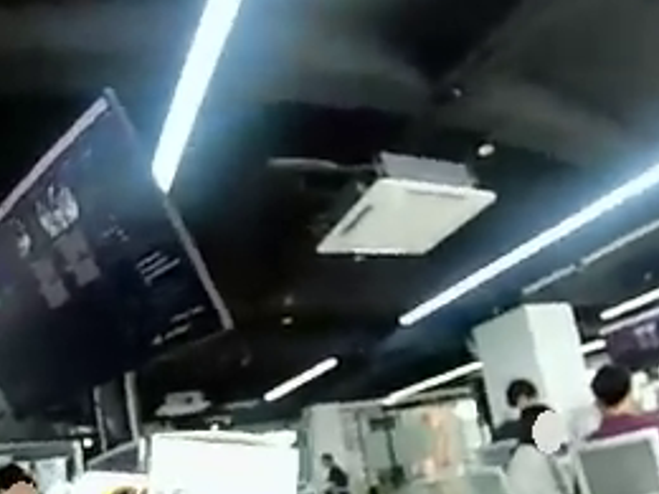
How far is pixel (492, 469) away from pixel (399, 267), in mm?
I'd say 2366 millimeters.
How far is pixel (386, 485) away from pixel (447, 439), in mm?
I'd say 776 millimeters.
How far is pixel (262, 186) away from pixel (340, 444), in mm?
I'd say 3138 millimeters.
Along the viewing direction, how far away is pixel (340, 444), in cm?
The camera is 528.8 centimeters from pixel (340, 444).
